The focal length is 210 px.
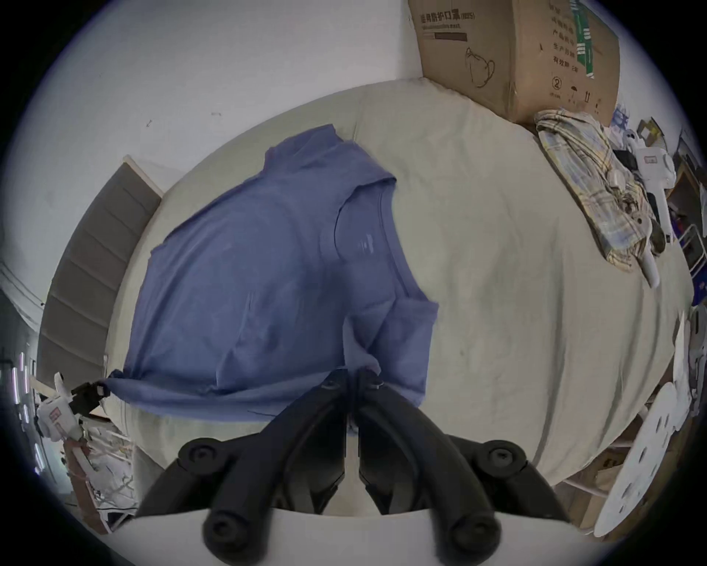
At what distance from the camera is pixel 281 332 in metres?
0.199

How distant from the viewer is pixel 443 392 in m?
0.149

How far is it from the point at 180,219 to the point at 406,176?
611 mm

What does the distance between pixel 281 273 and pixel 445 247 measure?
185 mm

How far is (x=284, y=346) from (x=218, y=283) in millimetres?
162

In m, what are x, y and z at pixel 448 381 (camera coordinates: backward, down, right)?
(-0.153, 0.082, 0.080)

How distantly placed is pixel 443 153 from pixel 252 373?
40.5cm

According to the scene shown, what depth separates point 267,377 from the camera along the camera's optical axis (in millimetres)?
186

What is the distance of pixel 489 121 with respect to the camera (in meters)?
0.305

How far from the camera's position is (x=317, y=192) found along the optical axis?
0.294 m

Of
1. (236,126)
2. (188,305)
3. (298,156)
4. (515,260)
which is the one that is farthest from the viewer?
(236,126)

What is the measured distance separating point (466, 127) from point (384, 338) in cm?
43.1

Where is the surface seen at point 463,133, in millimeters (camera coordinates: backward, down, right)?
(-294, -285, 209)

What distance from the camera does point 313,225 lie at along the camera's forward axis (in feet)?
0.835

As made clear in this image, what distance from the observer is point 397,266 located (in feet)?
0.681

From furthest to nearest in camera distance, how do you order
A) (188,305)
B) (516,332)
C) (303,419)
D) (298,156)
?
(298,156), (188,305), (516,332), (303,419)

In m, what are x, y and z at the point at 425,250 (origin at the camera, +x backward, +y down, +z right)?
(-0.211, -0.035, 0.076)

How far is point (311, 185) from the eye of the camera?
1.012ft

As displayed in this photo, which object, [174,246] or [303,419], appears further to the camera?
[174,246]

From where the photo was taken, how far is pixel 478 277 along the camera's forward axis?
183mm

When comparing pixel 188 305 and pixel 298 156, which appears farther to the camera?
pixel 298 156

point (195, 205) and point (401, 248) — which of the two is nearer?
point (401, 248)

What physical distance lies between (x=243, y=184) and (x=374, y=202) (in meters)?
0.306
